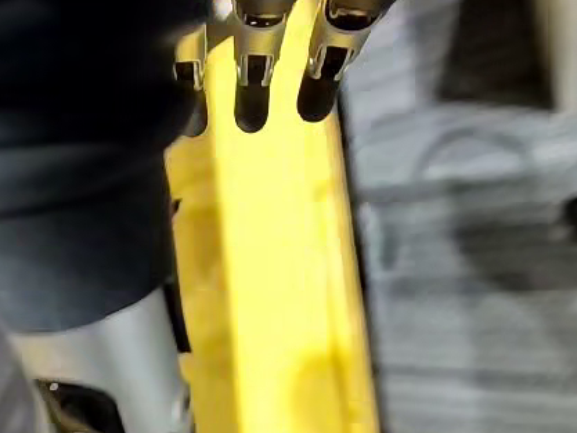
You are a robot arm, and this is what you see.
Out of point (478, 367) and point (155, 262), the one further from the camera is point (478, 367).
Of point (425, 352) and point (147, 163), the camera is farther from point (425, 352).
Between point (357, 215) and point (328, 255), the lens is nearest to point (328, 255).
